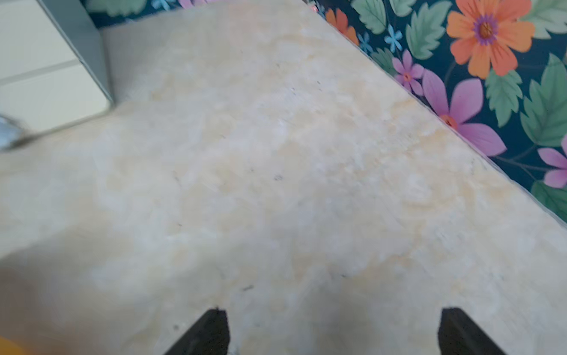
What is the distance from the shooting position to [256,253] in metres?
0.227

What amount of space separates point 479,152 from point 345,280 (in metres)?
0.201

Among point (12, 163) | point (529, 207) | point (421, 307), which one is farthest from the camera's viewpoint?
point (12, 163)

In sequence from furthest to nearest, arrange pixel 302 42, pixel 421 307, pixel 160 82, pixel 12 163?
pixel 302 42
pixel 160 82
pixel 12 163
pixel 421 307

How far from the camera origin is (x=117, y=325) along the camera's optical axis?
0.212m

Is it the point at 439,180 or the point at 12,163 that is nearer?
the point at 439,180

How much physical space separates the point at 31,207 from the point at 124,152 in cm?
7.9

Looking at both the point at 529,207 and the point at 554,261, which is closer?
the point at 554,261

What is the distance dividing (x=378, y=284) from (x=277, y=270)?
0.074 m

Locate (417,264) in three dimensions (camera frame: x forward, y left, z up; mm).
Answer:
(207, -101, -61)

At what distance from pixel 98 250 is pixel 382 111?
0.938ft

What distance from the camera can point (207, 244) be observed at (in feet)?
0.777

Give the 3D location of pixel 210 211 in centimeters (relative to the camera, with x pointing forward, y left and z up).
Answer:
(25.3, 5.9, -2.5)

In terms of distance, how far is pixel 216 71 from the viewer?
1.201ft

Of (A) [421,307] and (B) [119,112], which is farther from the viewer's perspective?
(B) [119,112]

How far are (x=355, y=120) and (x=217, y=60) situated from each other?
201 mm

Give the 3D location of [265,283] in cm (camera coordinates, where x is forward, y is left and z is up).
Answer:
(21.4, 1.1, -7.0)

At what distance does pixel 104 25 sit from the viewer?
1.489ft

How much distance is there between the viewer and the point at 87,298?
22.5 centimetres

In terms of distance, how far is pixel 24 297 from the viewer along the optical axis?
232mm

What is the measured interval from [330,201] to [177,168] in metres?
0.146

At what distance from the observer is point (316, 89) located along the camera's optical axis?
33.6 cm

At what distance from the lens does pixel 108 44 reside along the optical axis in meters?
0.429
